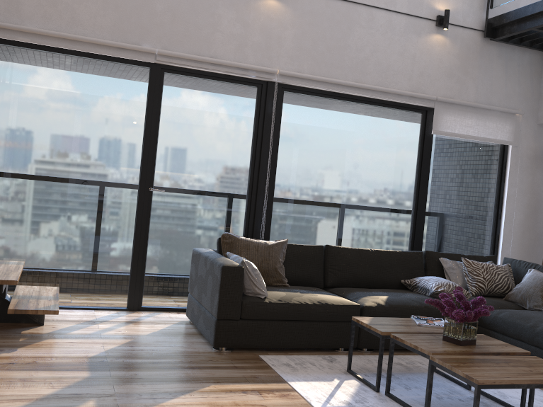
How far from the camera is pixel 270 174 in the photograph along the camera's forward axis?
5.55m

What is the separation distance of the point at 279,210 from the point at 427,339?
2.39 metres

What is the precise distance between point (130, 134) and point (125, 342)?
69.8 inches

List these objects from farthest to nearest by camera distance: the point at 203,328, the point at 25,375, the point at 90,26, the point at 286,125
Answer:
the point at 286,125, the point at 90,26, the point at 203,328, the point at 25,375

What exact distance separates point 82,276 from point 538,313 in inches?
140

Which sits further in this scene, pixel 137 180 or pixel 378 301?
pixel 137 180

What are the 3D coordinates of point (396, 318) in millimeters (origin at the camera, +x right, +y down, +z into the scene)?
(805, 741, 4018)

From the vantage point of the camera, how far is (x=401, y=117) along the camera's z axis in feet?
19.6

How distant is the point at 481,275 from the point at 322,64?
230 centimetres

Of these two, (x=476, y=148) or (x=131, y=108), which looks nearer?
(x=131, y=108)

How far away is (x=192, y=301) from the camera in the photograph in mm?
4884

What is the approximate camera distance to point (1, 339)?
159 inches

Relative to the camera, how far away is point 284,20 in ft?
17.9

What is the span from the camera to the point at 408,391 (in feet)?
12.0

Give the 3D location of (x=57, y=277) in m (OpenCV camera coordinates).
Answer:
(-1.69, 0.59, 5.05)

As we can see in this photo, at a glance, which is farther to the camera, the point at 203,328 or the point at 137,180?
the point at 137,180

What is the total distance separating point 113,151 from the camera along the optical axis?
5.14 m

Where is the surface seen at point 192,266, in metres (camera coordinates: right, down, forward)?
(-0.62, 0.50, 4.98)

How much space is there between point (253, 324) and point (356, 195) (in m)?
2.08

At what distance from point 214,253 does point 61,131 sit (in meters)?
1.56

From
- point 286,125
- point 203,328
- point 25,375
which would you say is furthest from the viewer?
point 286,125

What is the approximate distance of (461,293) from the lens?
11.3 feet

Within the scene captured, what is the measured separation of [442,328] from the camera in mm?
3843
